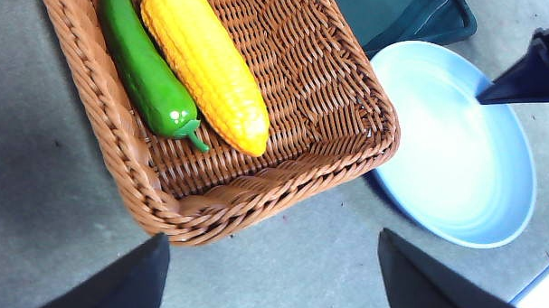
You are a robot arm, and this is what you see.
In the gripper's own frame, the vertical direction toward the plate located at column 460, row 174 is down.
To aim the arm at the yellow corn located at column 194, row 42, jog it 55mm left and 38mm up.
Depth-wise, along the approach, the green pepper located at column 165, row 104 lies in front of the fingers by 151mm.
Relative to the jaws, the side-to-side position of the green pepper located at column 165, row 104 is 72mm left.
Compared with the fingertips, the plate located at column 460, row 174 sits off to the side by 178mm right.
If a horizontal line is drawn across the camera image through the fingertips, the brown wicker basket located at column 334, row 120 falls above it.
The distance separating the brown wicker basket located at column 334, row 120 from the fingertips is 215mm.
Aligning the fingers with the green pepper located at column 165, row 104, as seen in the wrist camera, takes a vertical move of 2mm up.
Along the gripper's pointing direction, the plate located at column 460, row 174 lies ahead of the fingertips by 259mm.
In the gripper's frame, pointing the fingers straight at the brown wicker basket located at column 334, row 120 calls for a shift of 46mm right and 27mm down.
